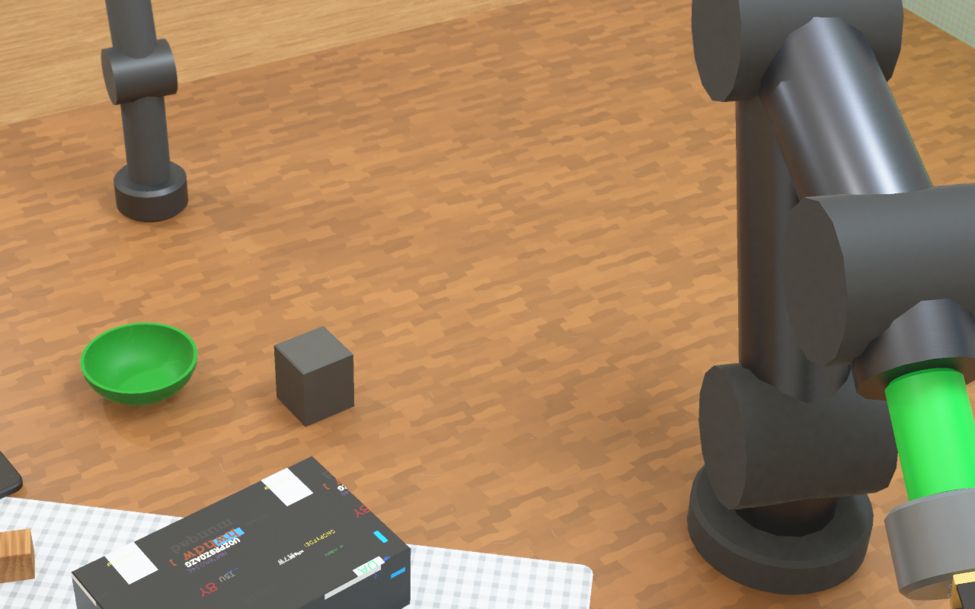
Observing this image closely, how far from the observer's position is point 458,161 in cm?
171.3

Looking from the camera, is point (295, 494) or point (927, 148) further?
point (927, 148)

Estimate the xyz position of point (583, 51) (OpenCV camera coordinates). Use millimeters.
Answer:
(111, -293, 1920)

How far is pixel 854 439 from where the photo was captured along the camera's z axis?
1174 millimetres

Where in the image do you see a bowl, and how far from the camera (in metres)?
(139, 363), 1.418 metres

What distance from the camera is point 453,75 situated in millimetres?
1862

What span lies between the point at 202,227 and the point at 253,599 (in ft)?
1.824

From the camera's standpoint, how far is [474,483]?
1317 millimetres

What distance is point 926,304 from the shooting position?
0.988 meters

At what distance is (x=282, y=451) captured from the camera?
1340 millimetres

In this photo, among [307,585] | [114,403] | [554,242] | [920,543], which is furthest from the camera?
[554,242]

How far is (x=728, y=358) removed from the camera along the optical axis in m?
1.459

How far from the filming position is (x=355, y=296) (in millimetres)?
1515

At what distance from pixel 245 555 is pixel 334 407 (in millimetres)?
233

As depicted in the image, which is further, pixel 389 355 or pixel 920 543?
pixel 389 355

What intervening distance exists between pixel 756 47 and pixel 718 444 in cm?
29.9

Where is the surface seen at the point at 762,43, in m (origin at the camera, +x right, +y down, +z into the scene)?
(0.182, -0.173, 1.097)

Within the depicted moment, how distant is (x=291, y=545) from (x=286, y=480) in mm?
68
